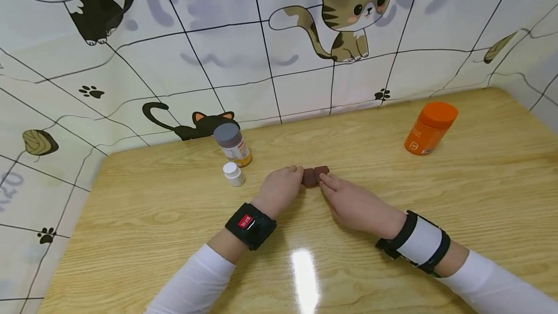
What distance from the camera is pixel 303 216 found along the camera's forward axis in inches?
17.07

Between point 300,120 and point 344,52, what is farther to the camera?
point 300,120

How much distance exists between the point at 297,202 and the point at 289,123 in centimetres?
23.1

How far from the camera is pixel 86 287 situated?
1.335 ft

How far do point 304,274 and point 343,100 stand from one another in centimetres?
40.1

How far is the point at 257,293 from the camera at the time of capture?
36.7 cm

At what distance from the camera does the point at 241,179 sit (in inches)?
19.27

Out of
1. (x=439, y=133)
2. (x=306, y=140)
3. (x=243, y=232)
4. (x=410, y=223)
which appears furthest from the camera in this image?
(x=306, y=140)

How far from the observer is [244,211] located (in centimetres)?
36.1

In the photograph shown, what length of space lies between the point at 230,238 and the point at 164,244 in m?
0.193

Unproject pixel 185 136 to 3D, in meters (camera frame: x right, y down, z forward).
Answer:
(-0.241, -0.058, 0.598)

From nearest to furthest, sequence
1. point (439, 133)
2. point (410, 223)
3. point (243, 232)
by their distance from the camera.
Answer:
point (410, 223), point (243, 232), point (439, 133)

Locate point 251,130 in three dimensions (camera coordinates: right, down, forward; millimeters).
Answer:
(-70, -75, 602)

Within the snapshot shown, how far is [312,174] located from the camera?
1.525 ft

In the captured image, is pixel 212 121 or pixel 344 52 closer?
pixel 344 52

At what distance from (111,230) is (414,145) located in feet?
2.095

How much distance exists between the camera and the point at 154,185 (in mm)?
525

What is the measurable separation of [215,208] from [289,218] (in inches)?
5.97

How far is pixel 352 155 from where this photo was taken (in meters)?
0.502

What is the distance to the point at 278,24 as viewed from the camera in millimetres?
361

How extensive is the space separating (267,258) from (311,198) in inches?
5.63

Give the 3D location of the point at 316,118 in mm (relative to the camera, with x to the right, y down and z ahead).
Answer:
(91, -105, 582)

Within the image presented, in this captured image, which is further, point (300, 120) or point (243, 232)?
point (300, 120)
